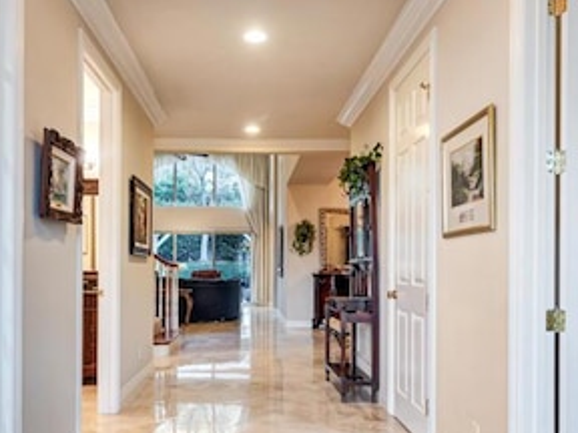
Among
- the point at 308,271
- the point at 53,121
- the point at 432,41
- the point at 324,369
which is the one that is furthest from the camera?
the point at 308,271

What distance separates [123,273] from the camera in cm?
443

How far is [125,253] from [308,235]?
626cm

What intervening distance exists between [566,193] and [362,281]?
3039 mm

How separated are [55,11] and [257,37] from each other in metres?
1.50

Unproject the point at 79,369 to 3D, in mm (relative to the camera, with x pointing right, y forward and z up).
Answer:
(-1218, 3185, -893)

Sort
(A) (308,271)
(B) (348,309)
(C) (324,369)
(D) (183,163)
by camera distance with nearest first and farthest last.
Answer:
(B) (348,309)
(C) (324,369)
(A) (308,271)
(D) (183,163)

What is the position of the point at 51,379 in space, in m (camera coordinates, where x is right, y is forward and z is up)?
(-1.18, 2.72, -0.81)

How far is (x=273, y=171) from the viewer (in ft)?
42.2

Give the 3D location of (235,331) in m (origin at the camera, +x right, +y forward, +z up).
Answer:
(-0.94, 9.71, -2.02)

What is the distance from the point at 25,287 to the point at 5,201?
1.27 ft

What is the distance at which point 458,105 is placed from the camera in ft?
9.92

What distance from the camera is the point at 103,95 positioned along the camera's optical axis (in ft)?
13.8

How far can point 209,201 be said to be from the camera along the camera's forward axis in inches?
563

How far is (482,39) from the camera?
272 cm

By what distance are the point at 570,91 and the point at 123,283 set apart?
333cm

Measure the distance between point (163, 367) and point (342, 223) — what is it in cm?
512

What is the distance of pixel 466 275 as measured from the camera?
2.84 meters

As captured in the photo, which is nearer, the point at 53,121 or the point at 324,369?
the point at 53,121

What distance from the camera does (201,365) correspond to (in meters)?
6.17

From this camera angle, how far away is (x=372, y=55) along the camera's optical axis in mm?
4404

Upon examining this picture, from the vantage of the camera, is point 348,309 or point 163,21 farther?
point 348,309

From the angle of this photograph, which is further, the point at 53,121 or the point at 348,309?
the point at 348,309
